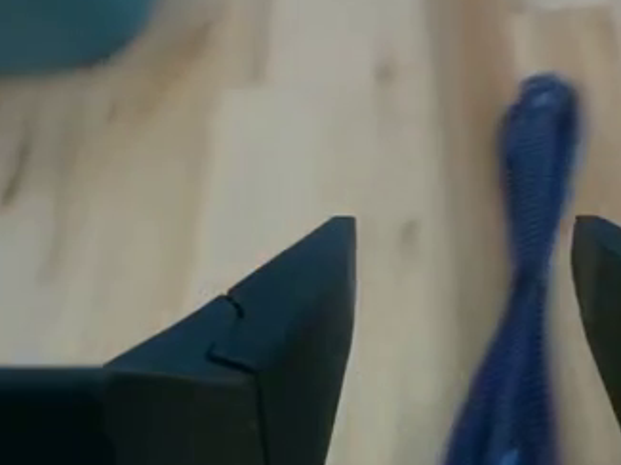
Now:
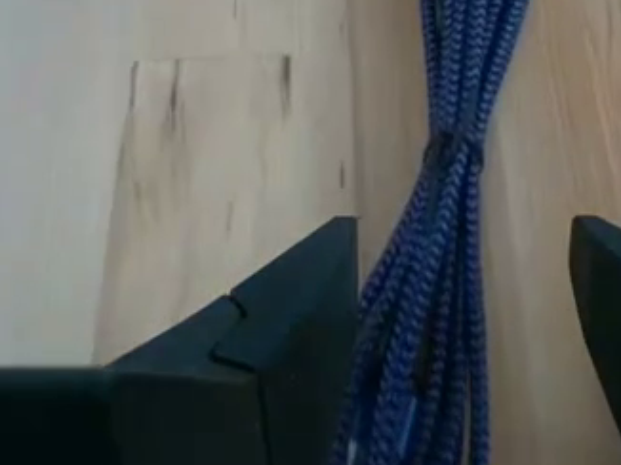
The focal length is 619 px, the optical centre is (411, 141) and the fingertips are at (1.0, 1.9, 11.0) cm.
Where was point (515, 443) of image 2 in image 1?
out of view
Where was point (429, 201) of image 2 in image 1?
[511, 327]
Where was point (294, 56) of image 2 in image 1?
[414, 220]
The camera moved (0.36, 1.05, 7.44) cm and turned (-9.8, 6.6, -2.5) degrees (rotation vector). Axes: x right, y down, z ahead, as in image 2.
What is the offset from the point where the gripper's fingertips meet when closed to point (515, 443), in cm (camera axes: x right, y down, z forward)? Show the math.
In image 1: out of view, so can't triangulate
Depth ≈ 12.2 cm
Right of the camera = (x - centre x) * depth / focal length = (515 - 411) * 12.2 / 619 = 2.0 cm
Down from the camera = (y - centre y) * depth / focal length = (443 - 141) * 12.2 / 619 = 6.0 cm
From the fingertips = (right, down, depth) - fingertips = (2.0, 6.0, 12.2) - (1.0, 1.9, 11.0) = (1.0, 4.1, 1.2) cm
Between the fingers? no
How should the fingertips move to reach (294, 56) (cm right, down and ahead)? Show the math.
In image 1: (414, 220)
Lens distortion: small
With the camera's turn undone = (414, 220) rotated by (9.8, -6.6, 2.5) degrees = (341, 112)
Disparity in y = 112 - 56 = 56 px
Pixels from centre = 112 - 141 = -29 px
Depth = (focal length * move down - pixels from centre * move ahead) / disparity = (619 * 1.05 - (-29) * 7.44) / 56 = (649.95 - (-215.76)) / 56 = 865.71 / 56 = 15.5 cm
Right of the camera = (x - centre x) * depth / focal length = (294 - 411) * 15.5 / 619 = -2.9 cm
Down from the camera = (y - centre y) * depth / focal length = (56 - 141) * 15.5 / 619 = -2.1 cm
From the fingertips = (right, down, depth) - fingertips = (-2.9, -2.1, 15.5) - (1.0, 1.9, 11.0) = (-3.9, -4.0, 4.5) cm
Between the fingers? no
